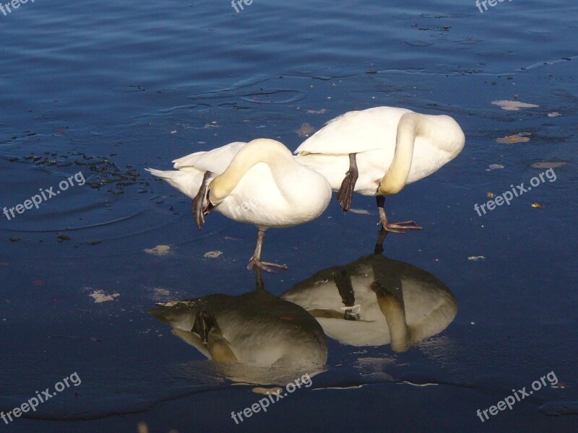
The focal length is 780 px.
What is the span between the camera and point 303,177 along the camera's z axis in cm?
560

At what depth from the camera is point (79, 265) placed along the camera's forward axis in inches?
236

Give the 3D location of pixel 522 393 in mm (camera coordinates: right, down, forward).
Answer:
(1328, 1008, 4441)

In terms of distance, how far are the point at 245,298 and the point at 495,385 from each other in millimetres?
1891

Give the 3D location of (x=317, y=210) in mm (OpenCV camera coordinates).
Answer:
(207, -45, 5684)

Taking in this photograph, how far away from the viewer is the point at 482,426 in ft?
13.8

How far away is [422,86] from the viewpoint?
9.87 metres

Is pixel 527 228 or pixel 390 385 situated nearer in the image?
pixel 390 385

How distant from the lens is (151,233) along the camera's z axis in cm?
653

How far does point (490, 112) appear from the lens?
29.4 ft

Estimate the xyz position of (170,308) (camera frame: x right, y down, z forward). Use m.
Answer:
(-0.81, 0.64, 5.39)

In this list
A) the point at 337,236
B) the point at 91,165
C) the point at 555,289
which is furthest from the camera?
the point at 91,165

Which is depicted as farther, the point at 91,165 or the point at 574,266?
the point at 91,165

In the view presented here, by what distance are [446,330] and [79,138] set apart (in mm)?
5107

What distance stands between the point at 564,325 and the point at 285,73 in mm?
6425

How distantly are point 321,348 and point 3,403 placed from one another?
6.22 feet

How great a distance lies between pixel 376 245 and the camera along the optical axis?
6375 mm

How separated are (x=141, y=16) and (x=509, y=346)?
1059 cm

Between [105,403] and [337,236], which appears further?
[337,236]

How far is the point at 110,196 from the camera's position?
7215mm

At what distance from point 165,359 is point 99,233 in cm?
206

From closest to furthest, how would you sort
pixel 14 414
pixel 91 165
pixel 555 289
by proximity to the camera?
1. pixel 14 414
2. pixel 555 289
3. pixel 91 165

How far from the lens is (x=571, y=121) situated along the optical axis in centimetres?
857
